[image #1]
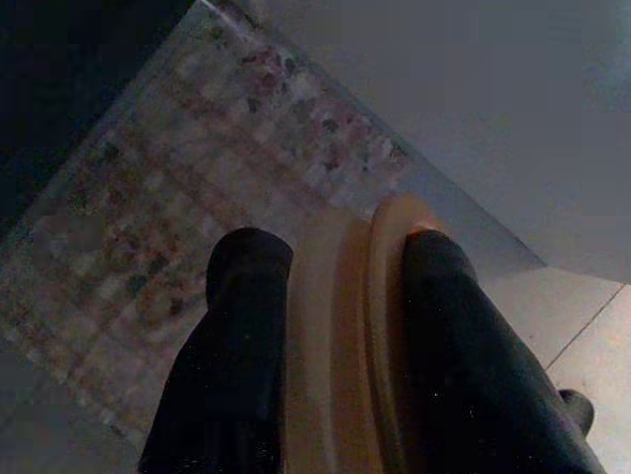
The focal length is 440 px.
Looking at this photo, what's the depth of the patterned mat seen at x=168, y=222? 68.7 centimetres
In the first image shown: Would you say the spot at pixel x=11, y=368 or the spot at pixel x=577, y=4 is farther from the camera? the spot at pixel x=11, y=368
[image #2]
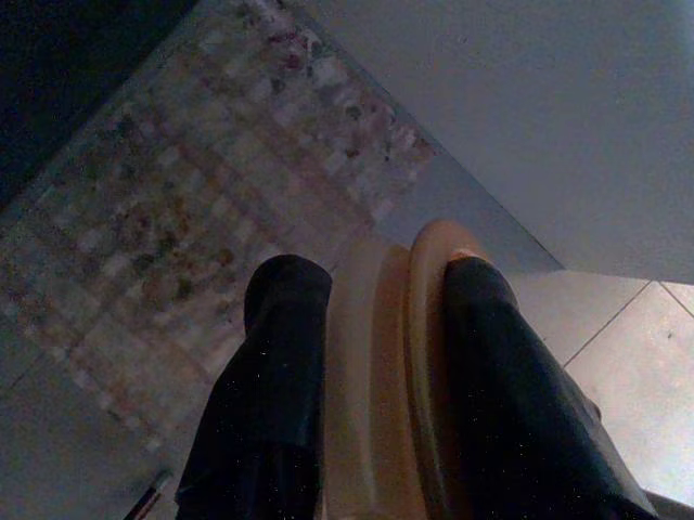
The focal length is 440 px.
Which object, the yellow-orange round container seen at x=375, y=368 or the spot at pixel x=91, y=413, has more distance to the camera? the spot at pixel x=91, y=413
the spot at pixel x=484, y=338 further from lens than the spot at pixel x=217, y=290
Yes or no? no
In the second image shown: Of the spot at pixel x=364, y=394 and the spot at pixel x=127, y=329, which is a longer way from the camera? the spot at pixel x=127, y=329
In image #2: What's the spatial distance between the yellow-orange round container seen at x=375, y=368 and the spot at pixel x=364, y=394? 0.4 centimetres
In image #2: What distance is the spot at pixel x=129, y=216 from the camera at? 67.5 centimetres
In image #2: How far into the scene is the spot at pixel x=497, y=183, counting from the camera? 61.2 centimetres
